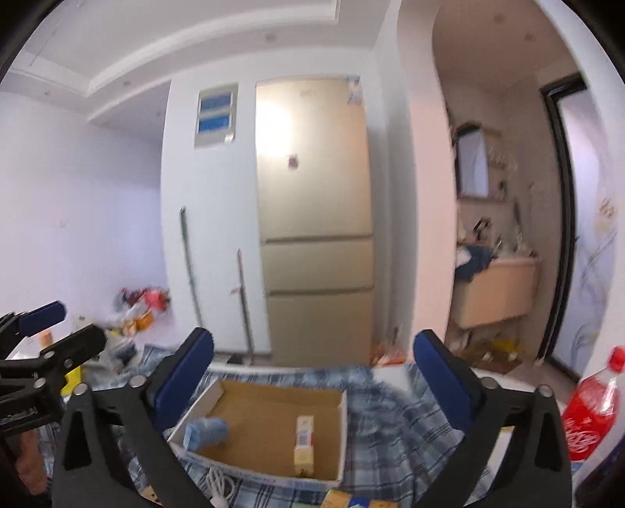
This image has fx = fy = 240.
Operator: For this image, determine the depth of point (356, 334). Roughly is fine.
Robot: 115 cm
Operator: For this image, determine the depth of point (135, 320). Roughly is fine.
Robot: 206 cm
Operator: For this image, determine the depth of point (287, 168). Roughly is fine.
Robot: 103 cm
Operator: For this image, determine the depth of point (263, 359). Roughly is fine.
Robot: 166 cm
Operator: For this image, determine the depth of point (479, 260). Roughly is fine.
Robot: 110 cm
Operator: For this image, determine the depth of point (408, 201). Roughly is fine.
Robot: 124 cm
